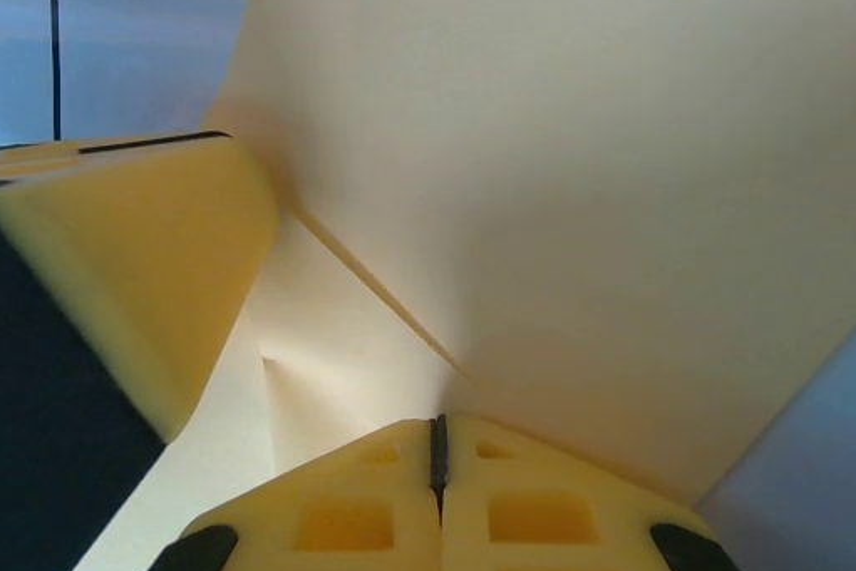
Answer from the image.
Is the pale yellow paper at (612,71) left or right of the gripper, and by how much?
The sideways correction needed to align the end effector with the pale yellow paper at (612,71) is 18 millimeters to the right.

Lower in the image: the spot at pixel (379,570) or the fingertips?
The spot at pixel (379,570) is lower in the image.

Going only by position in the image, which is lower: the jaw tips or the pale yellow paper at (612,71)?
The jaw tips are lower in the image.

